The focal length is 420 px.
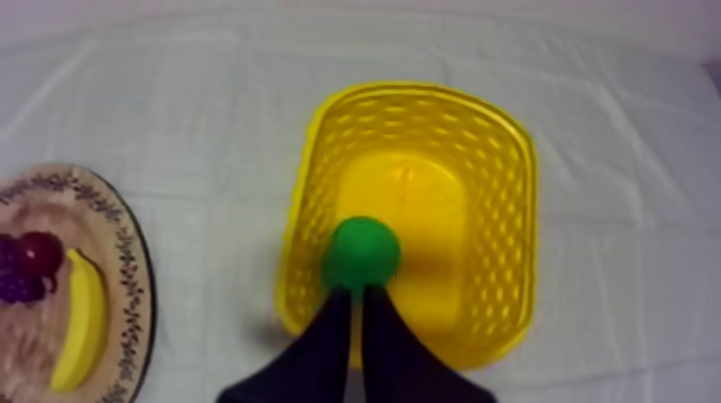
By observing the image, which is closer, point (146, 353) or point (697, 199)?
point (146, 353)

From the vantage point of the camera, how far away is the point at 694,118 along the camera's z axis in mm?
477

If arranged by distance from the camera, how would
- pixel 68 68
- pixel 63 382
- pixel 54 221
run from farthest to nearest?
pixel 68 68
pixel 54 221
pixel 63 382

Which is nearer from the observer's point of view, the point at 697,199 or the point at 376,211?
the point at 376,211

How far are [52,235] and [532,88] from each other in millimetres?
563

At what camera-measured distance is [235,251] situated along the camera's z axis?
0.369 metres

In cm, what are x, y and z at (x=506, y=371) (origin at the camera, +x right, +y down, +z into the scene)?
(12.6, 15.9, 35.6)

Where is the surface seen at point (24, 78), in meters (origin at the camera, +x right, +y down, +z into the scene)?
(-0.473, -0.169, 0.401)

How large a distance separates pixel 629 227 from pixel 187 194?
0.478 meters

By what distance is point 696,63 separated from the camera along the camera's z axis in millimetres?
512

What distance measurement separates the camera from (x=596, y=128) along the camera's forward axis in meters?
0.446

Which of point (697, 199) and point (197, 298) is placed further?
point (697, 199)

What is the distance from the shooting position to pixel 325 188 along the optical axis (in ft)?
1.163

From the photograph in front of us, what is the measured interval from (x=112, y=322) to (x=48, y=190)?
0.170 m

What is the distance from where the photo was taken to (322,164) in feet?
1.103

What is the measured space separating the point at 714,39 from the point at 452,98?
0.525 meters

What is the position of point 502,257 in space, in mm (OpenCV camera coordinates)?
(106, 44, 327)

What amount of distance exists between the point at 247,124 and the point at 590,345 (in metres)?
0.420

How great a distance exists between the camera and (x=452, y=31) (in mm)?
470

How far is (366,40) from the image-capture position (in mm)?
452

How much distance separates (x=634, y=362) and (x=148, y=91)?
0.618 meters

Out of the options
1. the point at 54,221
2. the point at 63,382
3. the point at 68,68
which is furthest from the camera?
the point at 68,68

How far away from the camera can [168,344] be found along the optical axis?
1.105 feet
